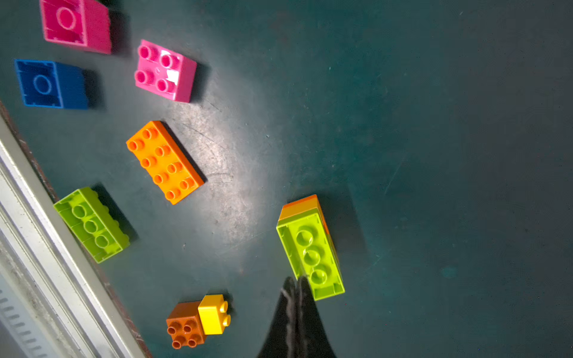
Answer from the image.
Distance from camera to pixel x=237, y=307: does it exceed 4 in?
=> Yes.
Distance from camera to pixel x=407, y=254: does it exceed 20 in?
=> No.
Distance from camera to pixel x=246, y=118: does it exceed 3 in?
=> Yes.
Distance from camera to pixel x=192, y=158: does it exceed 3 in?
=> Yes.
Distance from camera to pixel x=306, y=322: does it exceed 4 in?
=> No.
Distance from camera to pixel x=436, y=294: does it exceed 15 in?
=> No.
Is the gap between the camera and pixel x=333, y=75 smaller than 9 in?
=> Yes.
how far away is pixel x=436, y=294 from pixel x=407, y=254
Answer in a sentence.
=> The distance is about 2.0 in.
